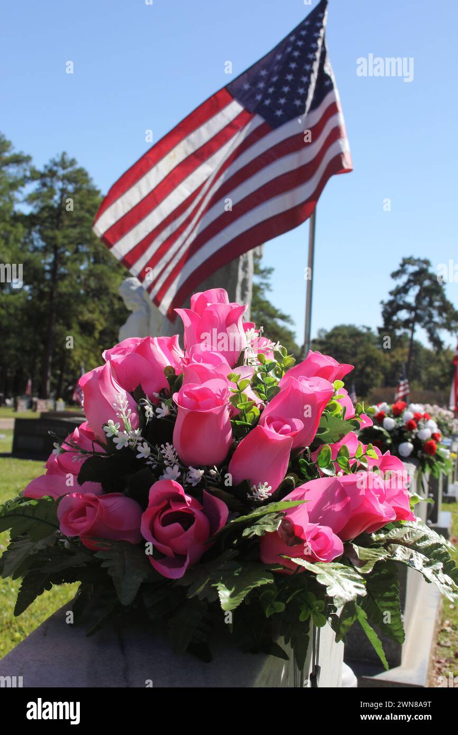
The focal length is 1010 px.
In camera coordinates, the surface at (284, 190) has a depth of 1.782m.
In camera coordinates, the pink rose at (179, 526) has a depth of 0.879m.
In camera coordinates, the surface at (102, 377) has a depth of 0.918m.
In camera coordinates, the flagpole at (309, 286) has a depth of 1.785m.
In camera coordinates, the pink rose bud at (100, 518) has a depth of 0.890m.
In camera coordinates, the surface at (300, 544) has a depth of 0.878m.
